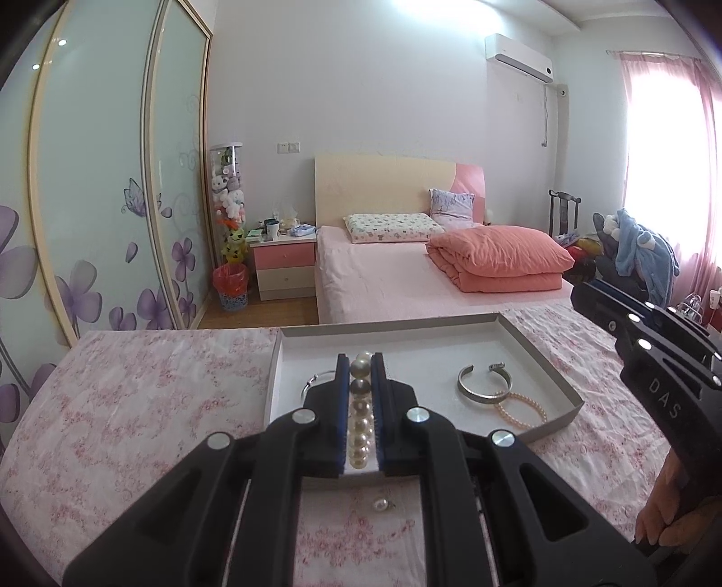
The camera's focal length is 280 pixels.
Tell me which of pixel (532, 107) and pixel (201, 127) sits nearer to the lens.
pixel (201, 127)
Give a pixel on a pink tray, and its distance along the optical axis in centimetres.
I can't tell, because I don't see any pink tray.
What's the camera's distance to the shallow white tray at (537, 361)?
30.3 cm
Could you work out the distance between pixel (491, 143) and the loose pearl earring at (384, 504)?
281.9 cm
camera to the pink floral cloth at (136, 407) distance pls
23.5 cm
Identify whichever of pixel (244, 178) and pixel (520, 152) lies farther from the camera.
pixel (520, 152)
